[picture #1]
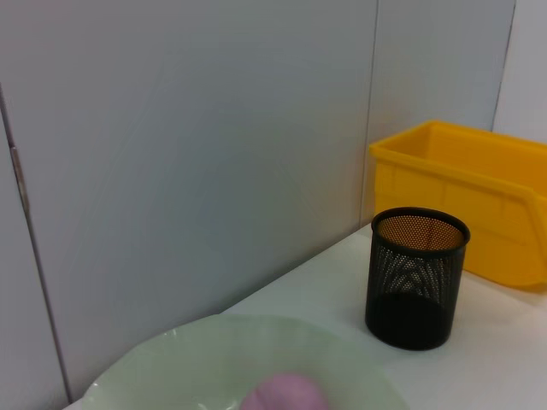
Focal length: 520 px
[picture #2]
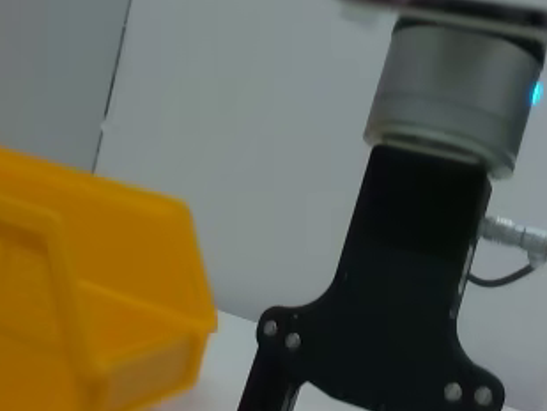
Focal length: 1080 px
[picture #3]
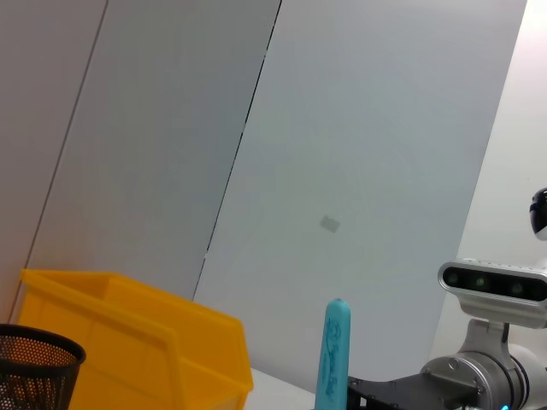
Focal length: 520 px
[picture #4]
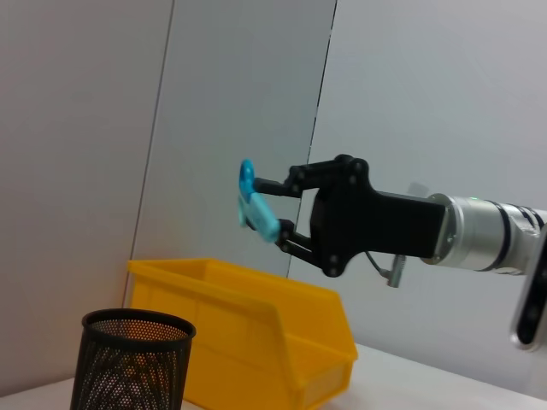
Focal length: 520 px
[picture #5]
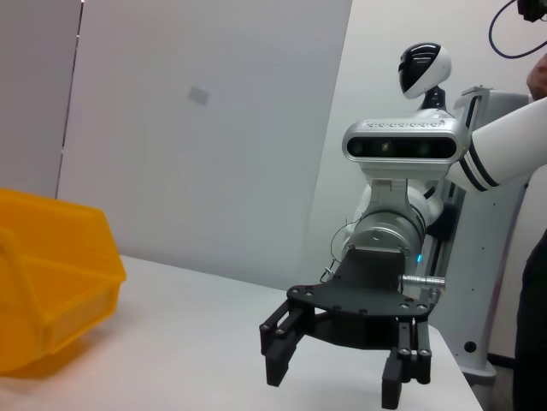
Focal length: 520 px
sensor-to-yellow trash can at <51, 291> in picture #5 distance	0.509 m
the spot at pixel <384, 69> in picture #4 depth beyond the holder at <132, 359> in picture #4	0.532 m
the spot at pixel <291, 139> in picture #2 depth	0.898 m
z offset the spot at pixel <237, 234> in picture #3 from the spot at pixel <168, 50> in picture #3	0.242 m
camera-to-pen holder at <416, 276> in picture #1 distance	0.437 m
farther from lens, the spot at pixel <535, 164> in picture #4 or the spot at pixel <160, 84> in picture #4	the spot at pixel <535, 164> in picture #4
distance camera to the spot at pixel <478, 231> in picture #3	2.010 m
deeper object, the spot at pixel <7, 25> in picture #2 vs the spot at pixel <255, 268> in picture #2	the spot at pixel <255, 268> in picture #2
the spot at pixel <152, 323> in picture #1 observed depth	0.462 m
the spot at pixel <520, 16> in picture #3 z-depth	0.834 m
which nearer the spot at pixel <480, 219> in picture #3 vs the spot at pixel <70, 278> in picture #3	the spot at pixel <70, 278> in picture #3
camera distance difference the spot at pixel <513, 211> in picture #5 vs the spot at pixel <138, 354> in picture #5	1.249 m
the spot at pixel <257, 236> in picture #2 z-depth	0.910 m
